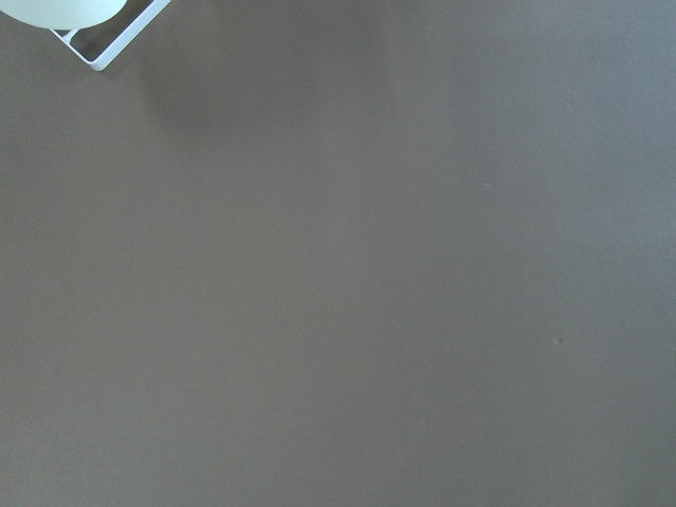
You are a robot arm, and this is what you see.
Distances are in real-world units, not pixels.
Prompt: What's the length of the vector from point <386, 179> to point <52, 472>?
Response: Looks like 32.0 centimetres.

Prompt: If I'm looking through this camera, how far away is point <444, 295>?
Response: I'd estimate 37.7 centimetres.

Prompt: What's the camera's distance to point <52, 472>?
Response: About 34.7 centimetres from the camera.

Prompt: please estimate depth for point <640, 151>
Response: It's about 39.3 centimetres away.

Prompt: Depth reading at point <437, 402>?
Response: It's roughly 37.8 centimetres from the lens.

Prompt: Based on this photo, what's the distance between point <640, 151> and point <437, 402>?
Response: About 25.8 centimetres, straight-line.

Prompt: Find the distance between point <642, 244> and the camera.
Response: That's 39.5 centimetres.

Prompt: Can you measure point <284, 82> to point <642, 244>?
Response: I'd say 31.0 centimetres.

